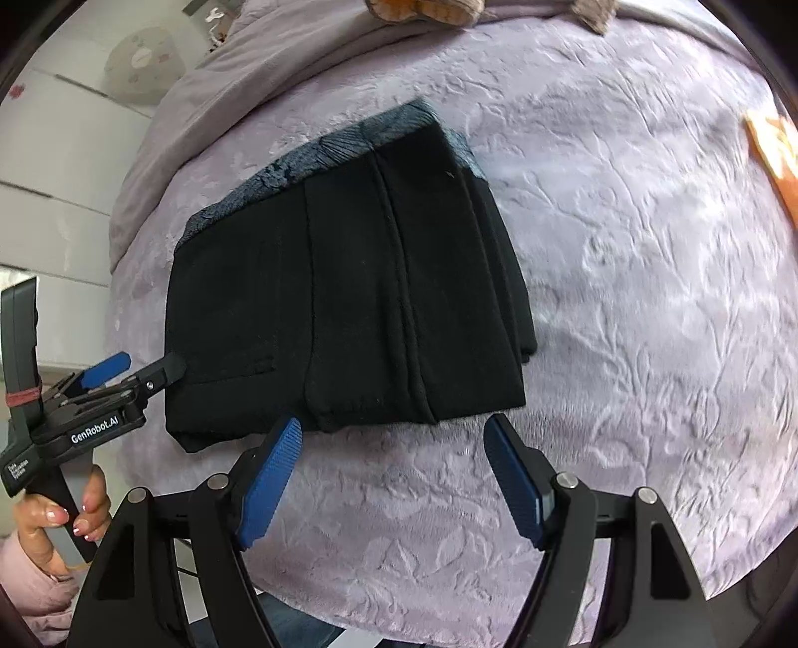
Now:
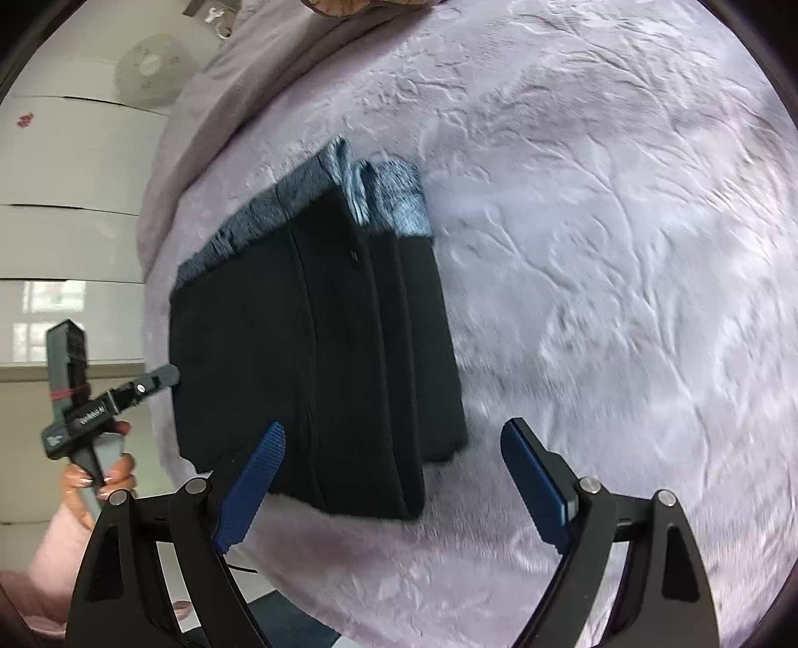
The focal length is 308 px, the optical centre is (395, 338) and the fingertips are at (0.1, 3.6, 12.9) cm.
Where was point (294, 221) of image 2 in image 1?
[378, 150]
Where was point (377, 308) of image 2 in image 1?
[474, 216]
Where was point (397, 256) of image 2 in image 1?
[477, 188]
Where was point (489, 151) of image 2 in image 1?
[523, 136]
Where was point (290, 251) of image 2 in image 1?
[371, 176]
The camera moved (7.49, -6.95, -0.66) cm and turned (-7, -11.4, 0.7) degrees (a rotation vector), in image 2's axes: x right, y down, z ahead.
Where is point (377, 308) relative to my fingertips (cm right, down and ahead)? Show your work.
Match in image 1: (474, 216)
Lens distortion: small
Corrected for the turn = (474, 216) rotated by (7, 11.4, -0.7) degrees = (549, 157)
Parallax in x = 549 - 377 = 172 px
Pixels from centre = 549 - 395 = 154 px
Depth = (focal length * move right - pixels from centre * move ahead) / parallax = (308 * 7.49 - 154 * (-0.66)) / 172 = (2306.92 - (-101.64)) / 172 = 2408.56 / 172 = 14.0 cm
Right of the camera = (x - centre x) * depth / focal length = (377 - 395) * 14.0 / 308 = -0.8 cm
Down from the camera = (y - centre y) * depth / focal length = (308 - 338) * 14.0 / 308 = -1.4 cm
Offset = (right, down, depth) - fingertips = (-0.8, -1.4, 14.0) - (0.1, 3.6, 12.9) = (-0.9, -5.0, 1.1) cm
Is that point where the fingertips would close? no
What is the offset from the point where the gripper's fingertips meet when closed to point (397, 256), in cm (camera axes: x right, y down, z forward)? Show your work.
Match in image 1: (477, 188)
Lens distortion: too large to triangulate
Depth ~ 14.3 cm
Right of the camera = (x - centre x) * depth / focal length = (397 - 395) * 14.3 / 308 = 0.1 cm
Down from the camera = (y - centre y) * depth / focal length = (256 - 338) * 14.3 / 308 = -3.8 cm
Offset = (right, down, depth) - fingertips = (0.1, -3.8, 14.3) - (0.1, 3.6, 12.9) = (0.0, -7.4, 1.4) cm
Is that point where the fingertips would close? no
